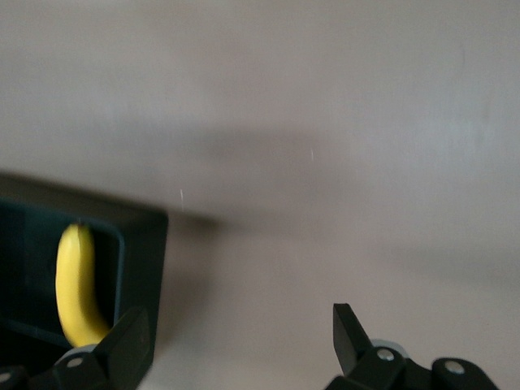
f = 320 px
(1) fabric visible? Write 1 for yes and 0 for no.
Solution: 0
(2) How far must you still advance to be level with the banana?
Solution: 193 mm
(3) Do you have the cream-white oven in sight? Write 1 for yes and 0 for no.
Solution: 0
